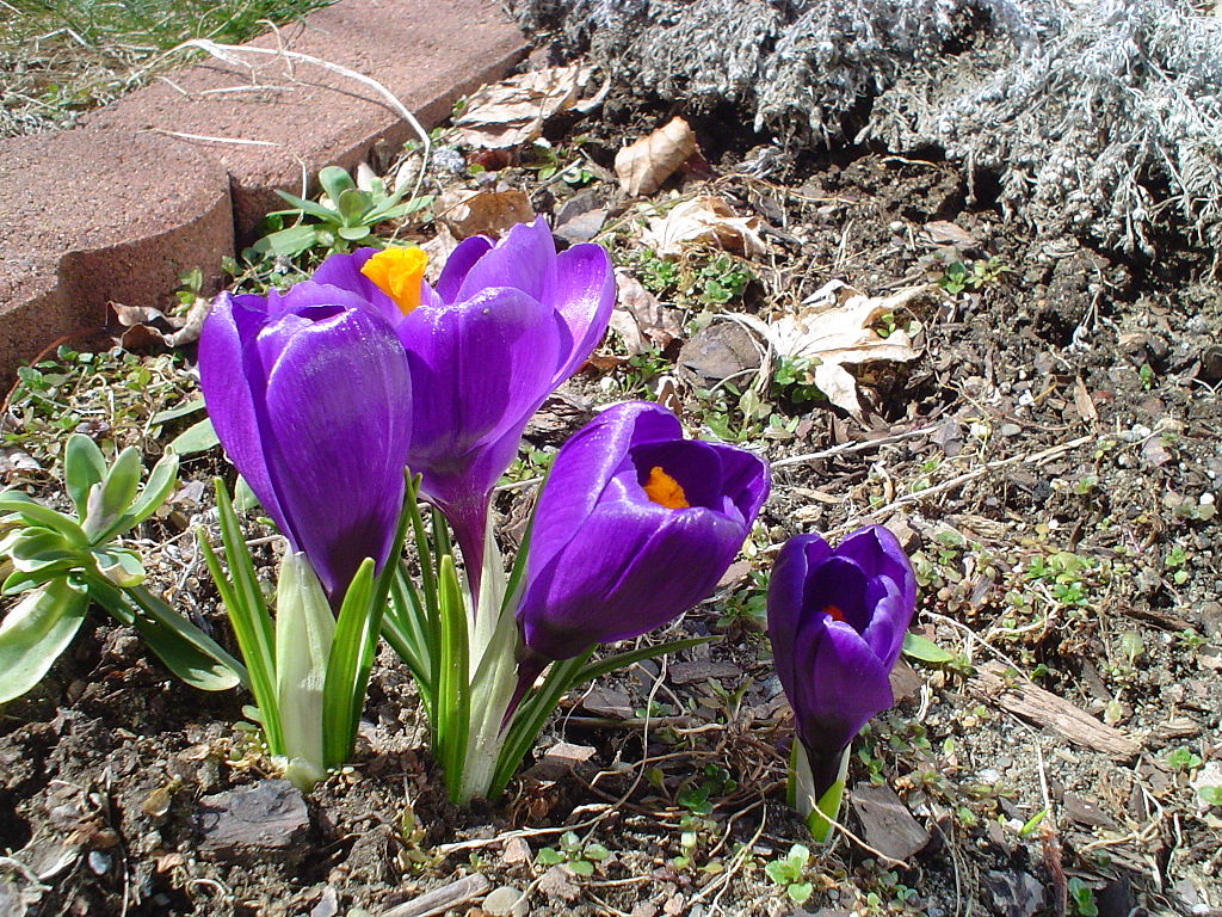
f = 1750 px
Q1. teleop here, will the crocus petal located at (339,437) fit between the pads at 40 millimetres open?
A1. yep

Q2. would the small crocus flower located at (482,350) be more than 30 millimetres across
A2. yep

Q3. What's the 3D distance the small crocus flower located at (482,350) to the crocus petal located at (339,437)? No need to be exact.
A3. approximately 29 millimetres

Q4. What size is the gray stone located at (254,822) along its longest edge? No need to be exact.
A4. approximately 21 millimetres

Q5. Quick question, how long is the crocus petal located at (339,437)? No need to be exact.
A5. approximately 46 millimetres

